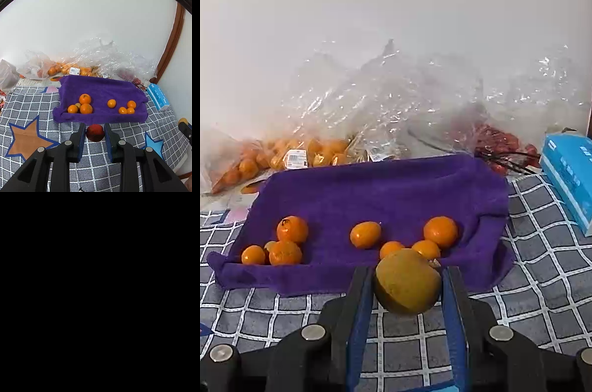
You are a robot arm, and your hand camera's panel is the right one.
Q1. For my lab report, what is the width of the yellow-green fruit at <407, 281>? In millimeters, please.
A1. around 27 millimetres

